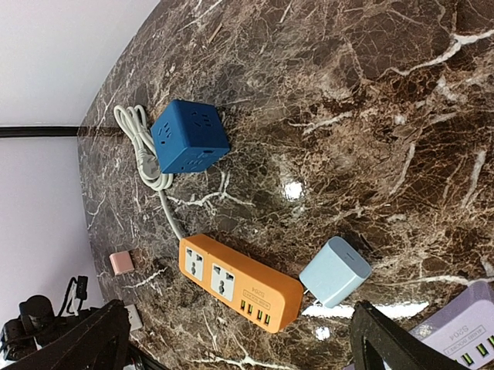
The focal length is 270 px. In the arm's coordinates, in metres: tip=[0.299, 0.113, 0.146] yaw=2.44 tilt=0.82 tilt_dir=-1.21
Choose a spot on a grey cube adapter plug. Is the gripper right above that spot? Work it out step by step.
Grey cube adapter plug: at (338, 270)
Going straight down, the gripper lands at: (360, 239)
Gap right in the image ≈ -0.007 m
Gap up in the image ≈ -0.018 m
Image right, in the arm's axes = (cos(yaw), sin(yaw)) = (cos(2.44), sin(2.44)) = (-0.764, 0.645)
Image up, in the arm's axes = (-sin(yaw), cos(yaw)) = (-0.645, -0.764)
Move = gap right · image right + gap up · image up = -0.007 · (-0.764, 0.645) + (-0.018) · (-0.645, -0.764) = (0.017, 0.009) m
Target = tip + move = (0.299, 0.113) + (0.017, 0.009) = (0.316, 0.122) m
Distance to move = √(0.017² + 0.009²) = 0.019 m
Lined up (within 0.02 m)? 0.019 < 0.02, so yes
